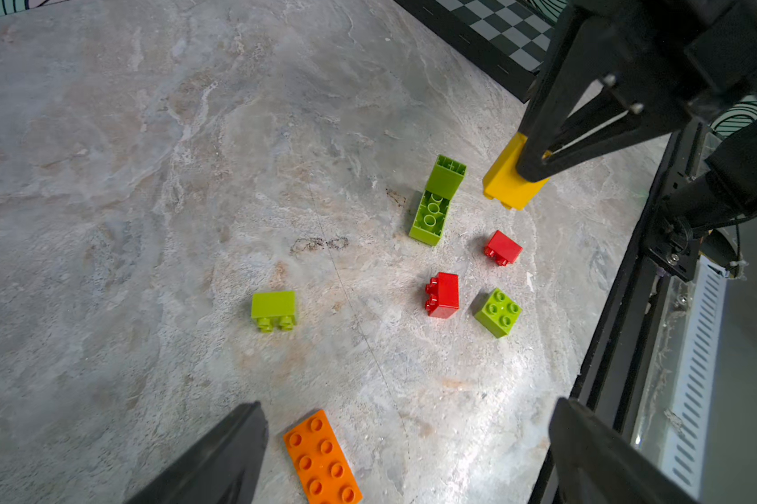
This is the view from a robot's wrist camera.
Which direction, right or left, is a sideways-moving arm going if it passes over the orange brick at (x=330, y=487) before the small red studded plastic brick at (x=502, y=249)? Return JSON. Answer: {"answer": "right"}
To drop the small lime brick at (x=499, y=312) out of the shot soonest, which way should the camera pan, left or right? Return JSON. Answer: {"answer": "left"}
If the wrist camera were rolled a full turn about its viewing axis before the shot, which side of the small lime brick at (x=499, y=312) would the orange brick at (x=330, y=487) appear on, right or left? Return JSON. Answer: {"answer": "left"}
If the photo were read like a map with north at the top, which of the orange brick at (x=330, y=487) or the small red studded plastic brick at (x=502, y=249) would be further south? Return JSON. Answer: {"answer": "the orange brick"}
